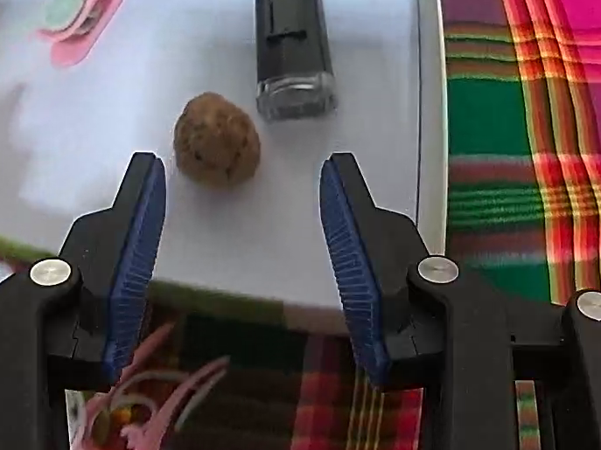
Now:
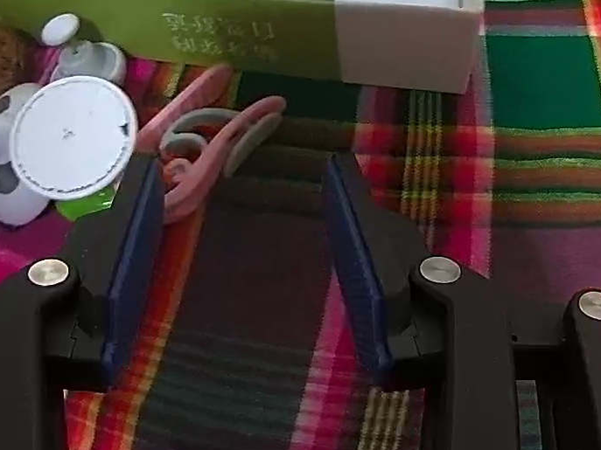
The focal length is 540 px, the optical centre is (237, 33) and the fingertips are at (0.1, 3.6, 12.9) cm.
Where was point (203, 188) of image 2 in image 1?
[154, 445]
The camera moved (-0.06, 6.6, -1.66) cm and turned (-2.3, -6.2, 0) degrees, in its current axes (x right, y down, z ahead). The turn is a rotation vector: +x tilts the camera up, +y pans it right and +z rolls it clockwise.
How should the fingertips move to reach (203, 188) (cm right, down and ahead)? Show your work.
In image 1: (154, 445)
Lens distortion: too large to triangulate
Estimated depth ≈ 13.5 cm
Right of the camera = (x − centre x) × depth ÷ focal length = (203 − 237) × 13.5 ÷ 540 = -0.8 cm
Down from the camera = (y − centre y) × depth ÷ focal length = (188 − 33) × 13.5 ÷ 540 = 3.9 cm
From the fingertips = (right, down, depth) − fingertips = (-0.8, 3.9, 13.5) − (0.1, 3.6, 12.9) = (-0.9, 0.3, 0.6) cm
Between the fingers? yes
